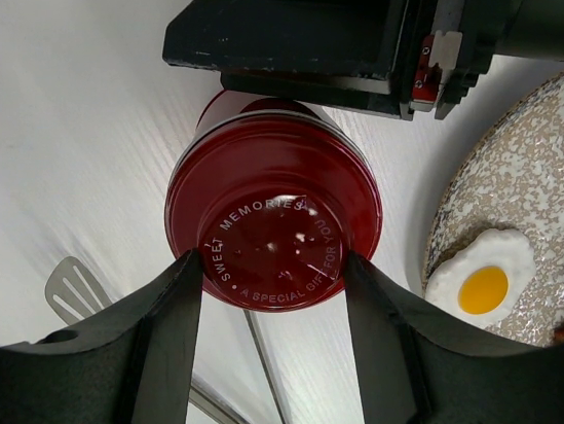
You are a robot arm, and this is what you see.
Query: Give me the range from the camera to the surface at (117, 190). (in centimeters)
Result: 25.4cm
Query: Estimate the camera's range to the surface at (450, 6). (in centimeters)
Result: 11.0cm
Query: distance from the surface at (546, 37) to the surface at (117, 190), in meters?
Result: 0.232m
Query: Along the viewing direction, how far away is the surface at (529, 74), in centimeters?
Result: 24.2cm
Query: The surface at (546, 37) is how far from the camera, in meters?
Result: 0.114m
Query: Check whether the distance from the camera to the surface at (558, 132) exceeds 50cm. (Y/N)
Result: N
